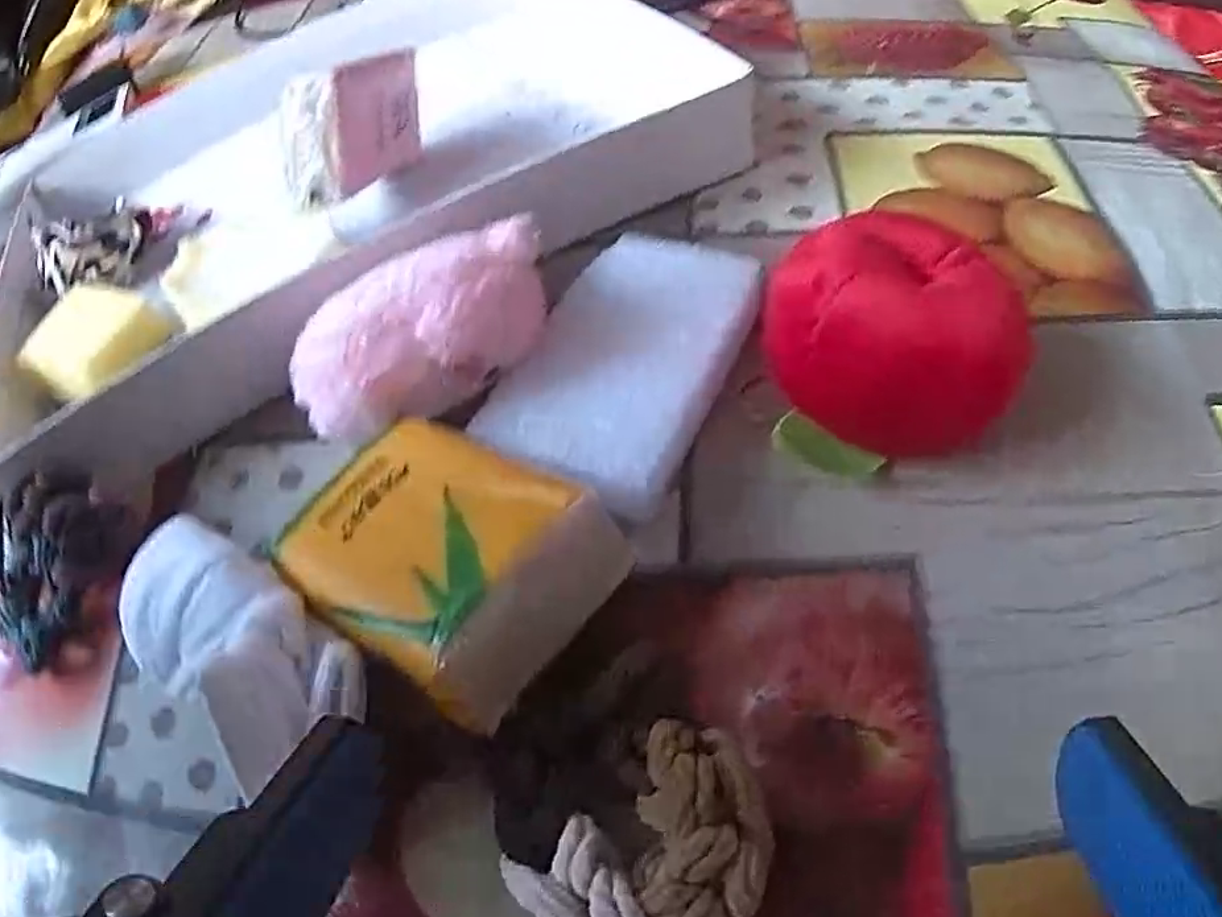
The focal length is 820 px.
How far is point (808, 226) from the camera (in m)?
0.28
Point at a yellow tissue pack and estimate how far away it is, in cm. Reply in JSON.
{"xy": [455, 561], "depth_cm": 15.1}
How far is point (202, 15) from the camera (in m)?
0.65
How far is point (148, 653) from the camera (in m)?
0.16
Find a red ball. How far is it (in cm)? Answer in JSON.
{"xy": [896, 334], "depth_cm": 17.8}
